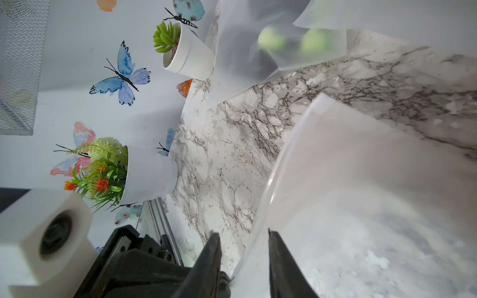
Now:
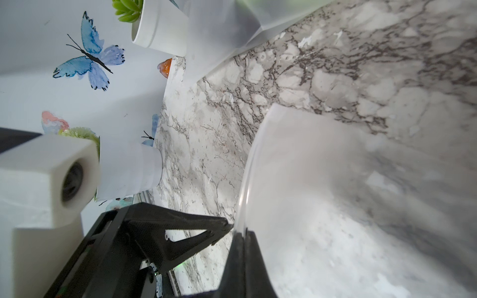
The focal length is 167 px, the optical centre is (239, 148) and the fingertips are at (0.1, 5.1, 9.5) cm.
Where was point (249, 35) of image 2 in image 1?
[268, 73]
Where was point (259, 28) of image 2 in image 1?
[276, 69]
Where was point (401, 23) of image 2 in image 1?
[377, 76]
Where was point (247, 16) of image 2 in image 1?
[268, 60]
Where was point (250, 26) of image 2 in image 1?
[270, 67]
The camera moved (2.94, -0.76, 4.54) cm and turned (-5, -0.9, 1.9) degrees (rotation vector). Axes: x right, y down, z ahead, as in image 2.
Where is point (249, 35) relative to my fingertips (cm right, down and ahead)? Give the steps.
Match in image 1: (268, 73)
Lens distortion: small
Corrected for the turn = (268, 73) rotated by (5, 0.9, -1.9) degrees = (269, 53)
Shift in x = 269 − 249 = 20 px
Pixels from centre = 269 − 239 = 30 px
Depth = (focal length × move right − pixels from centre × move ahead) ÷ shift = (167 × 2.94 − 30 × 4.54) ÷ 20 = (490.98 − 136.2) ÷ 20 = 354.78 ÷ 20 = 17.7 cm
Right of the camera ≈ 1.0 cm
Down from the camera ≈ -11.1 cm
Offset = (right, down, depth) − fingertips = (1.0, -11.1, 17.7) − (0.1, 5.1, 9.5) = (0.9, -16.2, 8.2) cm
Between the fingers? no
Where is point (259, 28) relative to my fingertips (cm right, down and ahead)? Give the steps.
Match in image 1: (276, 69)
Lens distortion: small
Corrected for the turn = (276, 69) rotated by (5, 0.9, -1.9) degrees = (278, 49)
Shift in y = 49 − 28 = 21 px
Pixels from centre = 49 − 148 = -99 px
Depth = (focal length × move down − pixels from centre × move ahead) ÷ shift = (167 × (-0.76) − (-99) × 4.54) ÷ 21 = (-126.92 − (-449.46)) ÷ 21 = 322.54 ÷ 21 = 15.4 cm
Right of the camera ≈ 1.8 cm
Down from the camera ≈ -10.3 cm
Offset = (right, down, depth) − fingertips = (1.8, -10.3, 15.4) − (0.1, 5.1, 9.5) = (1.7, -15.4, 5.9) cm
Between the fingers? no
